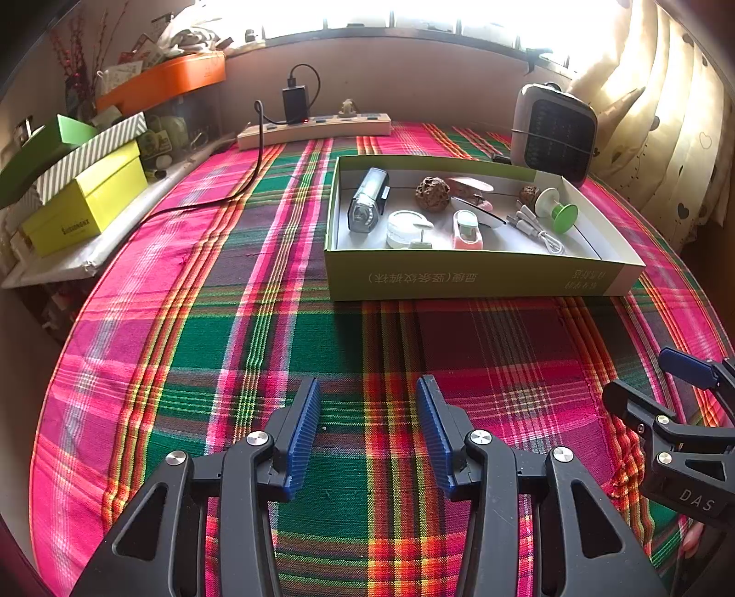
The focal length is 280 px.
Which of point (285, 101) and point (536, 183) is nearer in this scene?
point (536, 183)

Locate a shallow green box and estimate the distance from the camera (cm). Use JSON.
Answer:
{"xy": [477, 280], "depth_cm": 14.7}

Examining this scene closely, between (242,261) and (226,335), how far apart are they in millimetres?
65

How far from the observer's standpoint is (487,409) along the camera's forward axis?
4.68 inches

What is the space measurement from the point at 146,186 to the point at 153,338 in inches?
14.92

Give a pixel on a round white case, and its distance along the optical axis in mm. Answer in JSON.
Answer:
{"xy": [404, 227], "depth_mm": 176}

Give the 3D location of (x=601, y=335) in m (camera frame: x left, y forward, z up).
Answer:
(-0.157, 0.142, -0.016)

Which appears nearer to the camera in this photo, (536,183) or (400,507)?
(400,507)

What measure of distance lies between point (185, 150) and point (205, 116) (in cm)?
10.0

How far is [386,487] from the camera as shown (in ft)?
0.33

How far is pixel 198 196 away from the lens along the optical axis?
0.27m

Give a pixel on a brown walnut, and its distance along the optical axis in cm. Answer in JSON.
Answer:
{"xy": [432, 194], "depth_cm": 20.2}

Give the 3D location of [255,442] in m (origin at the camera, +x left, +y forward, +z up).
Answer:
(0.034, 0.074, -0.039)

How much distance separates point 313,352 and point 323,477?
6.2cm

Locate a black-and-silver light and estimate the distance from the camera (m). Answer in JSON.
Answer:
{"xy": [367, 204], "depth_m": 0.181}

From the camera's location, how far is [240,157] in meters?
0.36

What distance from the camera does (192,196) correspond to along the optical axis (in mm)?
268

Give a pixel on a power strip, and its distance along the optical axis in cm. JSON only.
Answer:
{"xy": [317, 131], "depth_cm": 37.7}

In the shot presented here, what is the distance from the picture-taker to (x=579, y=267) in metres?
0.14

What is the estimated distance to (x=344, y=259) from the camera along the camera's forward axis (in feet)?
0.44

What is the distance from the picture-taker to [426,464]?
104 millimetres

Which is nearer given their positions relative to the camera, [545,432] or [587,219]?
[545,432]
